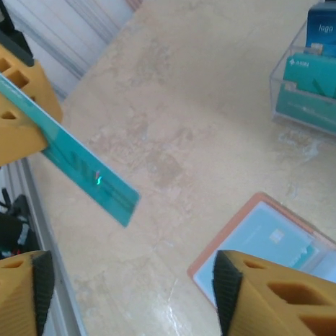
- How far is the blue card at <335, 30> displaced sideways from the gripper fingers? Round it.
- right 17 cm
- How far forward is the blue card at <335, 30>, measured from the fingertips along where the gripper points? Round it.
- 19 cm
